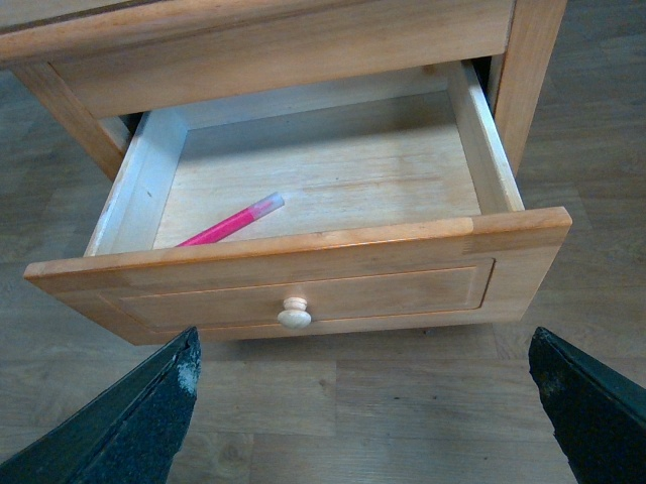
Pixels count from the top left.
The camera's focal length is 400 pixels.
- point-to-point distance the surface at (157, 100)–the pink marker at (225, 229) (m): 0.134
